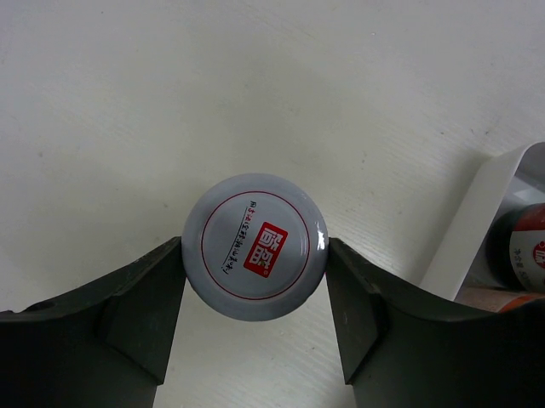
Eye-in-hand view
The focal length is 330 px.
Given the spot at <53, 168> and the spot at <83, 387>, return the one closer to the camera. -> the spot at <83, 387>
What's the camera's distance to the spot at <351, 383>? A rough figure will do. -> 0.10 m
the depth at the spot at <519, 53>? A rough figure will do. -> 0.25 m
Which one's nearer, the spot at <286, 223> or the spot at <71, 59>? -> the spot at <286, 223>
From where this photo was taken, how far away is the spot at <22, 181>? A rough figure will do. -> 0.23 m
